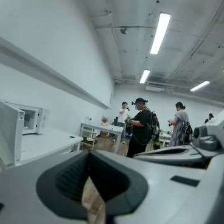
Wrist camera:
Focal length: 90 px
**Estimate depth: the surface at (123, 56).**
approximately 298 cm

**please estimate depth for the surface at (174, 111)**
approximately 480 cm

**Depth estimate for the surface at (161, 118), please.**
approximately 481 cm

**depth of the surface at (16, 70)**
approximately 52 cm

**I want to know how far the surface at (152, 92) is from the camera.**
approximately 496 cm

**From the camera, how far is the surface at (63, 114)?**
approximately 139 cm

